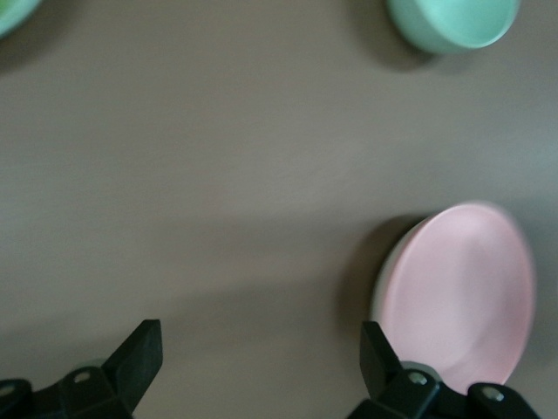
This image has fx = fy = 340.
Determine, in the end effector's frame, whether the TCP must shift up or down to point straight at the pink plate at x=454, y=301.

You'd move down.

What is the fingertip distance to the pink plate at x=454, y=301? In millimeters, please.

Estimated at 273 millimetres.

